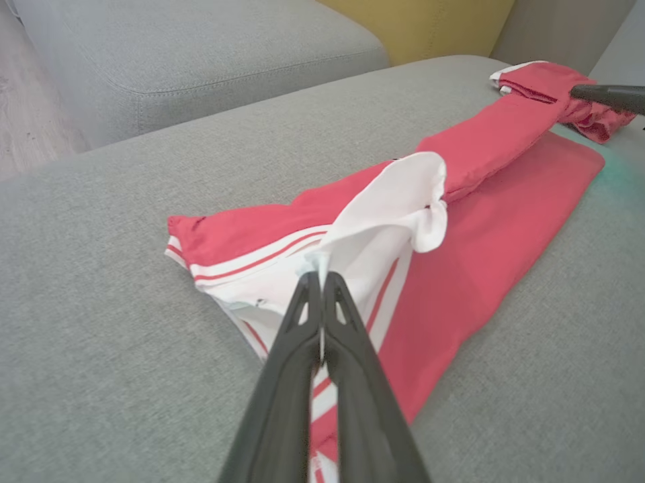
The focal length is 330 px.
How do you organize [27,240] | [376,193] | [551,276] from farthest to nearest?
1. [551,276]
2. [27,240]
3. [376,193]

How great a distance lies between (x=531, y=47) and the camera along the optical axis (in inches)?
31.08

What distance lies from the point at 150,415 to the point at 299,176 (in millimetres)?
198

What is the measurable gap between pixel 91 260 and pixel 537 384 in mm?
287

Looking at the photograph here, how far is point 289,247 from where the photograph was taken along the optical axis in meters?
0.196

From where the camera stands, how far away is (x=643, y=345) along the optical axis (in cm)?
22.8

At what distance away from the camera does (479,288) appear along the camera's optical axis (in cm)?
21.4

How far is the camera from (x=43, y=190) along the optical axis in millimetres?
253

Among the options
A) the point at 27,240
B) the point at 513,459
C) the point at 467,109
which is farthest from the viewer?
the point at 467,109

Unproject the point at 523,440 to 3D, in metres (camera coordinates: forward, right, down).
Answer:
(0.171, 0.110, 0.109)

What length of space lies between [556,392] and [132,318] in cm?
25.5

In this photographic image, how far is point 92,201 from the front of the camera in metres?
0.242

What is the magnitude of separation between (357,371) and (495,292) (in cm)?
18.1

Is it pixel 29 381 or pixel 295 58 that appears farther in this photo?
pixel 295 58

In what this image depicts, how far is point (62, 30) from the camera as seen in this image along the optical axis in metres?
0.563

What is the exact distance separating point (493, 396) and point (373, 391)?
0.159 m

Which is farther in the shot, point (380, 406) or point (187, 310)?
point (187, 310)

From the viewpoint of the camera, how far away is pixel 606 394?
0.199m

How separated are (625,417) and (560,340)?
5.7 centimetres

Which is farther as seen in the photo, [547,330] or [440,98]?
[440,98]

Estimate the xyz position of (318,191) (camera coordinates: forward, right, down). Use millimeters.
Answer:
(237, -3, -36)

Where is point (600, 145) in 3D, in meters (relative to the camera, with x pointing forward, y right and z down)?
(0.405, 0.348, -0.120)

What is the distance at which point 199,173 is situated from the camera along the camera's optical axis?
27.2 centimetres
